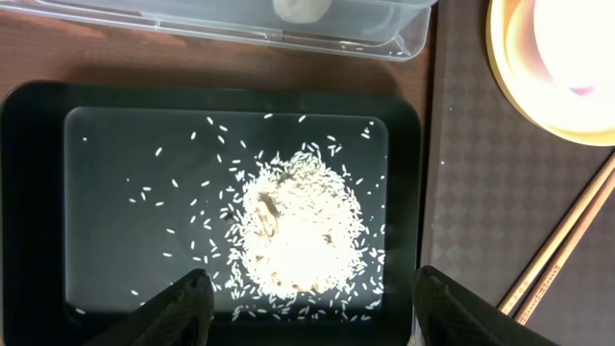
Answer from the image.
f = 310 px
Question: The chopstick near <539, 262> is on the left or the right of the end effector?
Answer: right

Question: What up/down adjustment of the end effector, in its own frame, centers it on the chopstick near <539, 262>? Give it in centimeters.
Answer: down 10.8 centimeters

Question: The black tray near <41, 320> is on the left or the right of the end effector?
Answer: left

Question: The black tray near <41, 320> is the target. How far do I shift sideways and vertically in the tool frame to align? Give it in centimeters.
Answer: left 19.0 centimeters and down 11.8 centimeters

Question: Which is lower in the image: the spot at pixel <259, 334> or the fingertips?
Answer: the spot at pixel <259, 334>

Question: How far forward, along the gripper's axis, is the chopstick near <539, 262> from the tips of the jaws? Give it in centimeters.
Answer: 12.9 centimeters

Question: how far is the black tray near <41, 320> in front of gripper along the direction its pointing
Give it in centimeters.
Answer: 8.0 centimeters

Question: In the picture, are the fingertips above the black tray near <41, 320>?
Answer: yes

